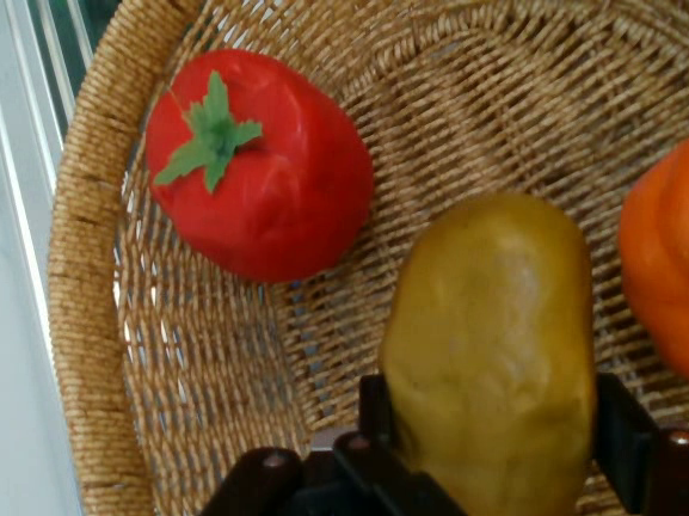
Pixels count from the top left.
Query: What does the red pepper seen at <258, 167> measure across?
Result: Around 7.7 cm
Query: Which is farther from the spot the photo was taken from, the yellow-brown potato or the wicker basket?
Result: The wicker basket
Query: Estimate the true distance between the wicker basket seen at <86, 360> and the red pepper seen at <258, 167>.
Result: Around 9.0 cm
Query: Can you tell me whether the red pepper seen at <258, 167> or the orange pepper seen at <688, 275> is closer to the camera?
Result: The orange pepper
